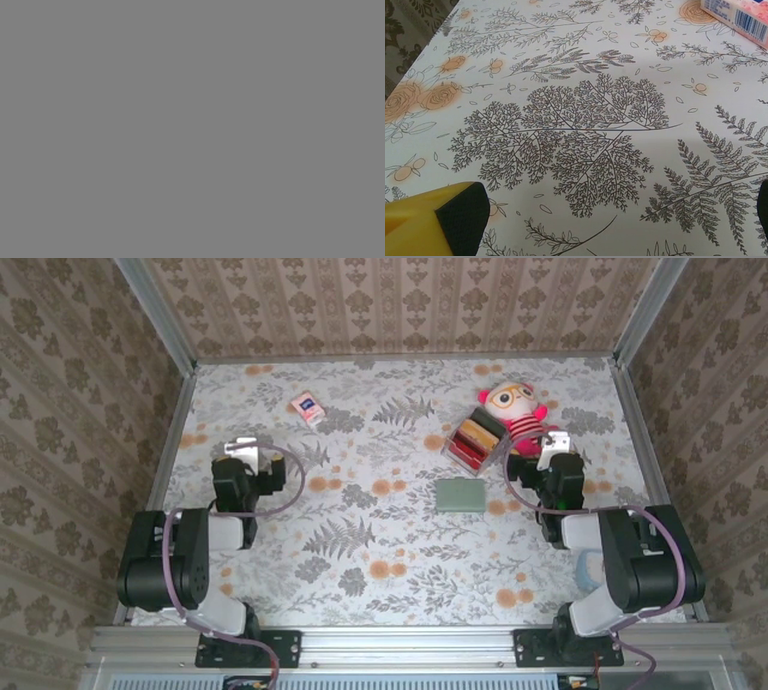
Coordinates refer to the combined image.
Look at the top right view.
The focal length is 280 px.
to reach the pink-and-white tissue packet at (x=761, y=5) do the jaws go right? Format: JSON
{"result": true}
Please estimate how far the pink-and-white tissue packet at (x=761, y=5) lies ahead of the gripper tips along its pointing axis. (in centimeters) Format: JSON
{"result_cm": 14.9}
